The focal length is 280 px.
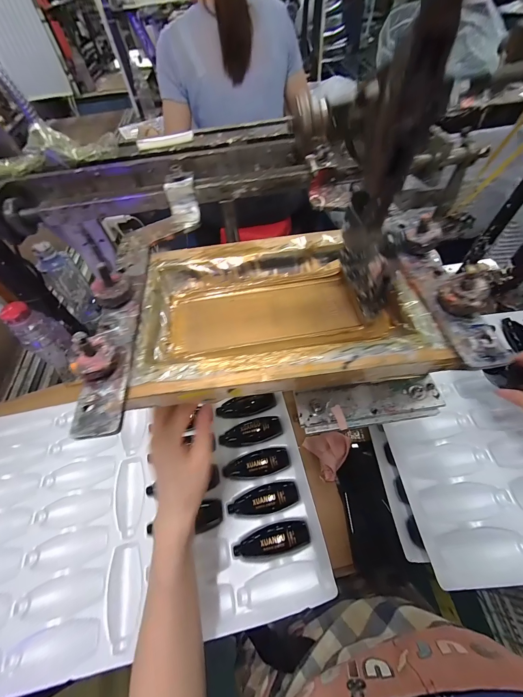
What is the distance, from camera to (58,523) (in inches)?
16.50

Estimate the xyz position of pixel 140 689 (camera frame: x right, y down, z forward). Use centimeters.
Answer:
(-11.1, 31.2, 25.6)

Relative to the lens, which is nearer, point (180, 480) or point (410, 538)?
point (180, 480)

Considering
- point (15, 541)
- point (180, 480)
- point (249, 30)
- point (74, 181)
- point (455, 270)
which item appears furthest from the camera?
point (249, 30)

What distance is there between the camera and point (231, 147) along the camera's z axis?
32.2 cm

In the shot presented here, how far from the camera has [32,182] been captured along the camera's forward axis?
316 millimetres

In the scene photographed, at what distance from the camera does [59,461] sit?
466 millimetres

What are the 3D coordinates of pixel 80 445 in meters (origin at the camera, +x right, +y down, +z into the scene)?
(-0.308, 0.165, 0.474)

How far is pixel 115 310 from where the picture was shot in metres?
0.235

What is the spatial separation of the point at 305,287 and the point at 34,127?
338 millimetres

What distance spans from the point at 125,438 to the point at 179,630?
28.8cm

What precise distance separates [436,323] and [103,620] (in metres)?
0.509

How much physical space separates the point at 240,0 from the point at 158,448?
1.177 metres

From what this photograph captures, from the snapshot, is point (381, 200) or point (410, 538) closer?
point (381, 200)

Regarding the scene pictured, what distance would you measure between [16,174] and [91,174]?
0.263ft

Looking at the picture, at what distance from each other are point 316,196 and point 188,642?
0.475m

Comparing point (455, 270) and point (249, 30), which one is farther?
point (249, 30)

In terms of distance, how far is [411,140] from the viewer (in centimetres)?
15.5

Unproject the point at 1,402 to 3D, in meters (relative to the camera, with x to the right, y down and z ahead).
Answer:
(-0.554, 0.115, 0.595)

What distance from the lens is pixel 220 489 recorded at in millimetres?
417

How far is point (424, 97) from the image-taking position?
0.461 feet

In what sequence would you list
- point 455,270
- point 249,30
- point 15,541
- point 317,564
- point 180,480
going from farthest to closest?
point 249,30 > point 455,270 > point 15,541 > point 317,564 > point 180,480

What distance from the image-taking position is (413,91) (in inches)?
5.44
